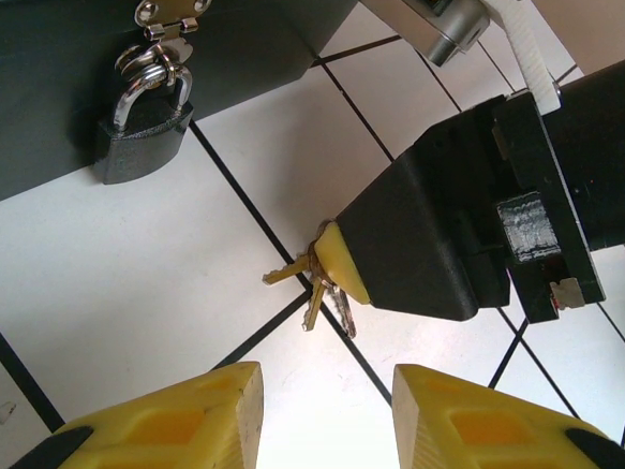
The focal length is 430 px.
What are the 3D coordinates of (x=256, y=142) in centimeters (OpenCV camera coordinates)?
(-2.6, -4.4, 20.2)

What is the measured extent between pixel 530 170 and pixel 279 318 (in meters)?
0.110

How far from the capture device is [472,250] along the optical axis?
136mm

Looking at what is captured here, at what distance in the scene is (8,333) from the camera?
128 mm

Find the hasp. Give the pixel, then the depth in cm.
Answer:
(172, 4), 10.4 cm

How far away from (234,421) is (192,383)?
0.015m

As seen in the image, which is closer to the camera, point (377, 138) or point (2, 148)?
point (2, 148)

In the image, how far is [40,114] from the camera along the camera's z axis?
0.369ft

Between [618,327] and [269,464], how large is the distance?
0.959 ft

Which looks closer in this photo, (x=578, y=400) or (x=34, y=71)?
(x=34, y=71)

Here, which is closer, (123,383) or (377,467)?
(123,383)

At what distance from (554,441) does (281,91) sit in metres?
0.200

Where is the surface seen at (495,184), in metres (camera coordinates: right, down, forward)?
(0.054, -0.015, 0.124)

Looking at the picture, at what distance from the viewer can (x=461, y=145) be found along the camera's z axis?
0.416 feet

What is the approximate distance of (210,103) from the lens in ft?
0.597

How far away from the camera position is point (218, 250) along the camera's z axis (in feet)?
0.563

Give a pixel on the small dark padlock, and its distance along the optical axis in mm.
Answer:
[139,140], 138 mm

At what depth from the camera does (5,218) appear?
13.8cm

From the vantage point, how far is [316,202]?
20.7 centimetres
